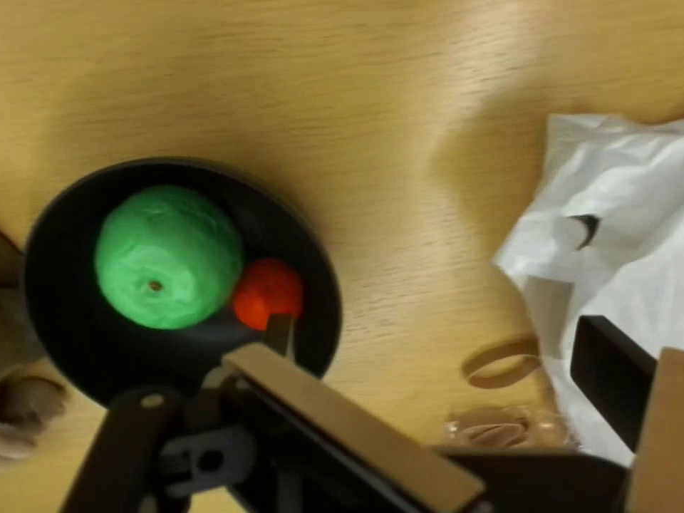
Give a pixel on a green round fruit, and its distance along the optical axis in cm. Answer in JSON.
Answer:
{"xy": [164, 263], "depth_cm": 26.2}

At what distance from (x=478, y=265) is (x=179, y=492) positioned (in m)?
0.27

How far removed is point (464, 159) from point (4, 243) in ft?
0.94

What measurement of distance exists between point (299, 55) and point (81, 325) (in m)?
0.20

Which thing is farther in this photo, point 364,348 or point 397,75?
point 364,348

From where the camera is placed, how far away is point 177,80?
291 mm

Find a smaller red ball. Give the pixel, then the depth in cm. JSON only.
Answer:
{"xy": [269, 288], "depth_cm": 29.7}

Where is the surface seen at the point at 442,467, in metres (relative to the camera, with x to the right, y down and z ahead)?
(0.015, 0.032, 0.078)

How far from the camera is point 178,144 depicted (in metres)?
0.31

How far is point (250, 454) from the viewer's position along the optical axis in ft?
0.37

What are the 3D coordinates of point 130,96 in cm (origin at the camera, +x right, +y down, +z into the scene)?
(-11.9, -9.0, 29.5)

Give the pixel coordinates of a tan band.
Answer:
(499, 368)

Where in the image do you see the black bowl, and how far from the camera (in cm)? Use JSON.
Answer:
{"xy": [164, 356], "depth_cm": 34.4}

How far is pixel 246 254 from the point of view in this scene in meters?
0.33

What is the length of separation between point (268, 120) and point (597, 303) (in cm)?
19.7

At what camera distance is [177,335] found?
0.35m

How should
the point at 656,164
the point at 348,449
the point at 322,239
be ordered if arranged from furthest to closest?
the point at 322,239 → the point at 656,164 → the point at 348,449

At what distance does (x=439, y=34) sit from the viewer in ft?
0.93

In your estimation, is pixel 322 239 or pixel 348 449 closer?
pixel 348 449

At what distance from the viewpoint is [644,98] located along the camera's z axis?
0.30 meters

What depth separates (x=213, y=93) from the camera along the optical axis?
295 millimetres
